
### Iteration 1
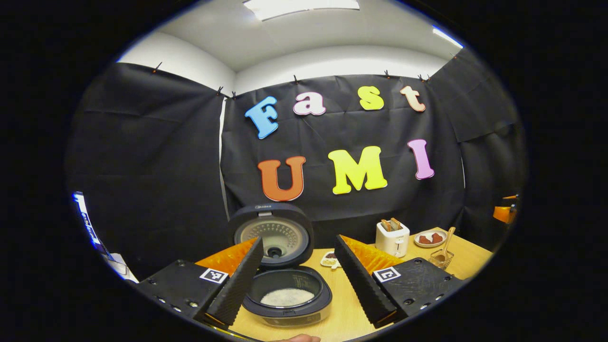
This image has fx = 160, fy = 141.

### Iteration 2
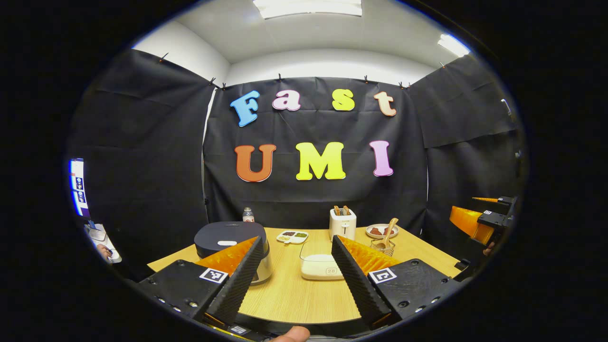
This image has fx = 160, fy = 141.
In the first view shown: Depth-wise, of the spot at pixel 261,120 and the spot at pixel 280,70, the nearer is the spot at pixel 261,120.
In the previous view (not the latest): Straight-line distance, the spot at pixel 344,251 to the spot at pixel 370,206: 797 mm.
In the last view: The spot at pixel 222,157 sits 1012 mm from the camera.
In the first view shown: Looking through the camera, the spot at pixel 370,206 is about 810 mm away.
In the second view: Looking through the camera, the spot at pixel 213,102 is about 1026 mm away.
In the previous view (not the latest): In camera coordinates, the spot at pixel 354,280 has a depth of 79 mm.
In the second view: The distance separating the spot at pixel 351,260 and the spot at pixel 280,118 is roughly 1103 mm.
